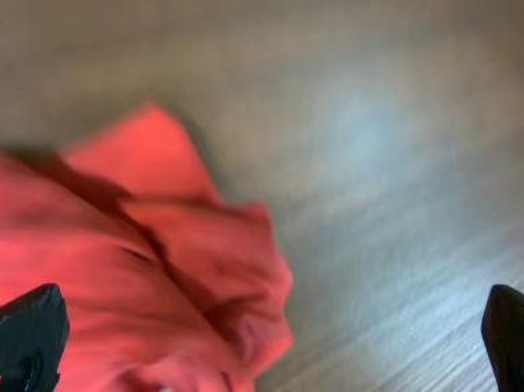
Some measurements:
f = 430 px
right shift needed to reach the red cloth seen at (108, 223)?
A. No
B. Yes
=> A.
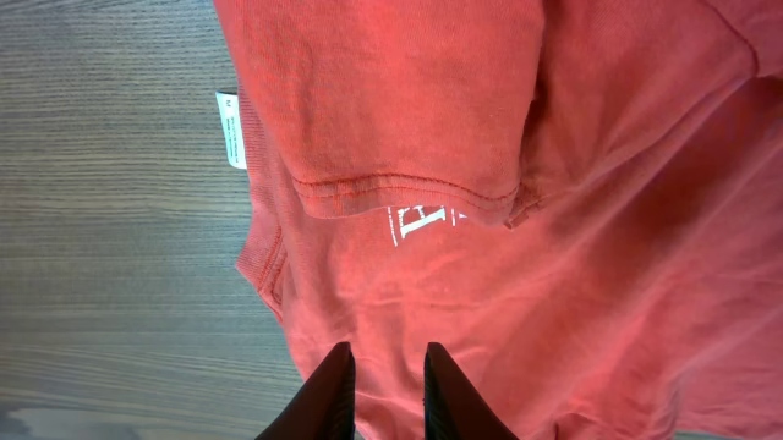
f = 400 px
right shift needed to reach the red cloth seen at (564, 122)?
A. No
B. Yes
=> B.
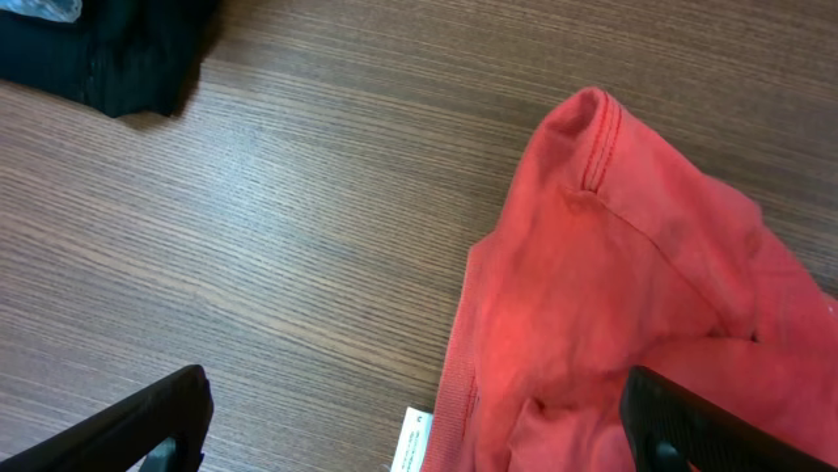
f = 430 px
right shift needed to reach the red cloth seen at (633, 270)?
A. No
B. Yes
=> B.
